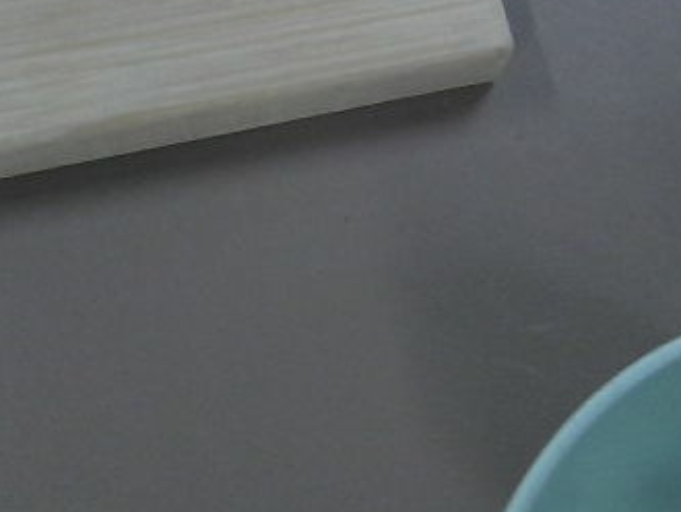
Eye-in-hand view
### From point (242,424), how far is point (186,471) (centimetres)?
1.5 centimetres

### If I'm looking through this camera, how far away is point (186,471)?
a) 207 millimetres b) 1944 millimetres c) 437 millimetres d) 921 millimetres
a)

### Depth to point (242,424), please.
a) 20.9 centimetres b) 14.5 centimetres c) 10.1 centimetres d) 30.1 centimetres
a)

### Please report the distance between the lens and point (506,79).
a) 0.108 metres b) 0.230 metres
b)

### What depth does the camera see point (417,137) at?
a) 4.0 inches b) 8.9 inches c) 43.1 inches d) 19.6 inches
b)

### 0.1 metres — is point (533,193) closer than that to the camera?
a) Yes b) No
b)

